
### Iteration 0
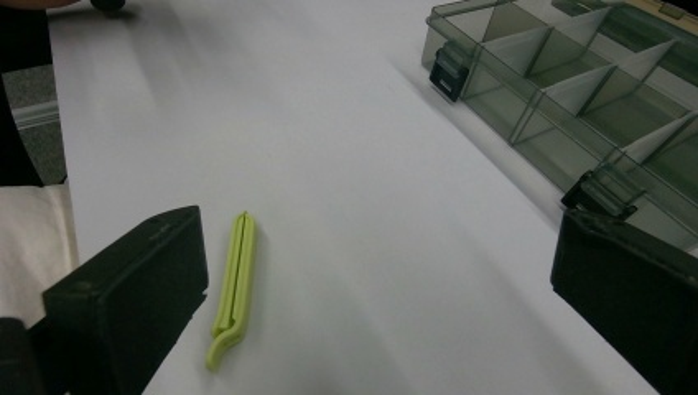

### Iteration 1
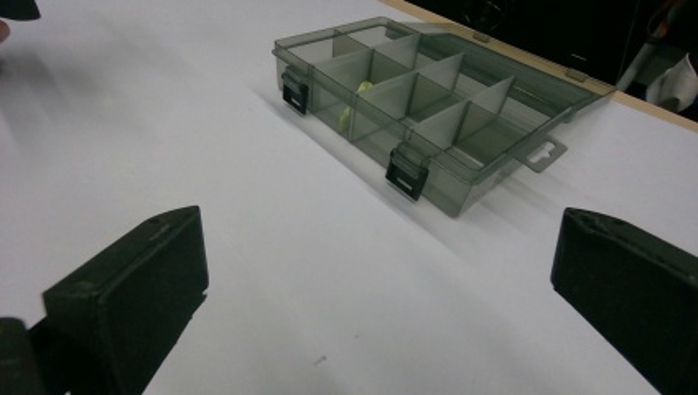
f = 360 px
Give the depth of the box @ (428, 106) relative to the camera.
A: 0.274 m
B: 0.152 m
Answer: A
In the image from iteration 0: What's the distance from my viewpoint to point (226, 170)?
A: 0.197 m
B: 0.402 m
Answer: A
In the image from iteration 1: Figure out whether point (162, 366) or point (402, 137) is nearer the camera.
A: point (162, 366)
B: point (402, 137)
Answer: A
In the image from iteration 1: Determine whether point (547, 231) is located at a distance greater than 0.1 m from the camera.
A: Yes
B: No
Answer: A
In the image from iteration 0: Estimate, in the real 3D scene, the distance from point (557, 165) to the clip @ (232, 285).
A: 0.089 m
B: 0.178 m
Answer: B
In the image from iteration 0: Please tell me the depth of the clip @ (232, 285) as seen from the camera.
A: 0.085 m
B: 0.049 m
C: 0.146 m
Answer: C
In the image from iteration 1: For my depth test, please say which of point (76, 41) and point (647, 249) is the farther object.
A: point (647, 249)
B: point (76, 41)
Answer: B
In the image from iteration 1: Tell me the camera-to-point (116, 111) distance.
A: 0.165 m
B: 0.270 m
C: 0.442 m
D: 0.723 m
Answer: B
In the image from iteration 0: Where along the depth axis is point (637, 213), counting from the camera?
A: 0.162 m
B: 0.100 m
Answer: A
